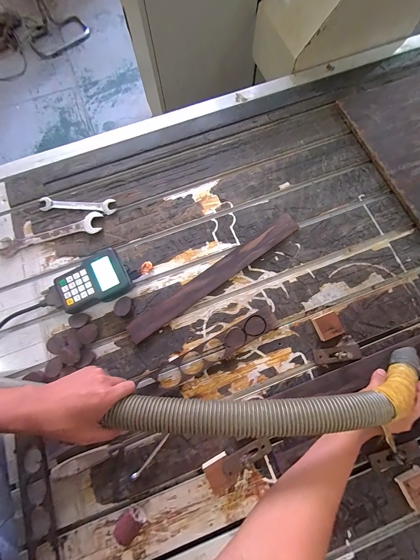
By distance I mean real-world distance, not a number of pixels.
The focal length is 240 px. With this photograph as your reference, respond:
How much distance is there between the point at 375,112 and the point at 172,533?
1.08 meters

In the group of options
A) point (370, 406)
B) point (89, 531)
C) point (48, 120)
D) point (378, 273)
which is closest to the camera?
point (370, 406)

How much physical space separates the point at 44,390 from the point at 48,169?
1.962ft

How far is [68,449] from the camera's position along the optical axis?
1.511ft

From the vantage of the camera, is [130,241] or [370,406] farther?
[130,241]

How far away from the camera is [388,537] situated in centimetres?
43.2

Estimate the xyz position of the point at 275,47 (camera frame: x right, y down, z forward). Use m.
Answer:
(0.208, -0.743, 0.772)

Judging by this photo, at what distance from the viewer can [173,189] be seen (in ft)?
2.07

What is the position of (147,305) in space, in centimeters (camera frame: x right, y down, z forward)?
(-14.2, 5.8, 54.7)

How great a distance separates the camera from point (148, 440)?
1.554 ft

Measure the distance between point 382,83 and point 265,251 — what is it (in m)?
0.64

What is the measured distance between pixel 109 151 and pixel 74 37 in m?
2.08

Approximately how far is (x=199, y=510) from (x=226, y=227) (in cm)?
57.8

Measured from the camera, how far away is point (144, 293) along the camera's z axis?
0.56 m

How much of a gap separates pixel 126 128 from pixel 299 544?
0.89 m

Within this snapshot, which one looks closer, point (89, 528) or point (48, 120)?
point (89, 528)

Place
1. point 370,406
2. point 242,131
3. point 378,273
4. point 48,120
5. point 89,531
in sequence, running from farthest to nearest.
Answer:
point 48,120
point 242,131
point 378,273
point 89,531
point 370,406

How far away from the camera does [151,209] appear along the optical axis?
614 millimetres

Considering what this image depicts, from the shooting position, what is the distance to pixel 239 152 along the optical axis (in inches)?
25.49

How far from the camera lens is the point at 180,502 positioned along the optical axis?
1.488ft

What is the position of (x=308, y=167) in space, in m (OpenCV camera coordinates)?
(0.260, -0.295, 0.636)

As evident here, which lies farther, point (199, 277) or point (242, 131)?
point (242, 131)

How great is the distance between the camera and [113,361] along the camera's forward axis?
51.6cm
